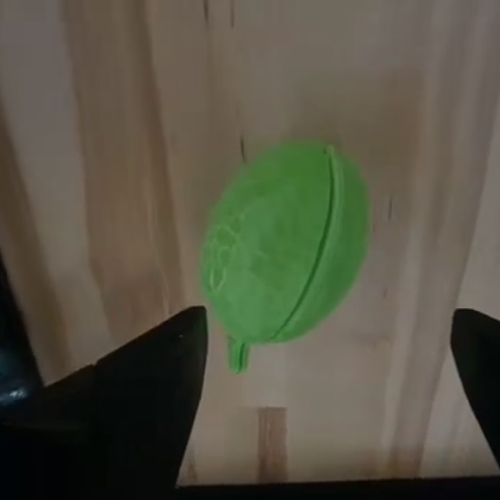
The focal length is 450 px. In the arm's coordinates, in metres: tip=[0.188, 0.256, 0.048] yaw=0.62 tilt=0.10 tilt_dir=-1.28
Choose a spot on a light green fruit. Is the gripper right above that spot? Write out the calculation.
Light green fruit: pixel (284, 239)
Spot straight below the gripper: (331, 288)
Error right in the picture: about -0.014 m
Error up in the picture: about 0.015 m
Picture right, in the arm's axes = (cos(yaw), sin(yaw)) = (cos(0.62), sin(0.62)) = (0.814, 0.581)
Picture up, in the arm's axes = (-sin(yaw), cos(yaw)) = (-0.581, 0.814)
Move = error right * picture right + error up * picture up = -0.014 * (0.814, 0.581) + 0.015 * (-0.581, 0.814) = (-0.020, 0.004) m
Target = tip + move = (0.188, 0.256) + (-0.020, 0.004) = (0.168, 0.260) m
Distance to move = sqrt((-0.020)^2 + 0.004^2) = 0.02040 m
Lined up (within 0.02 m)? 0.02040 >= 0.02, so no
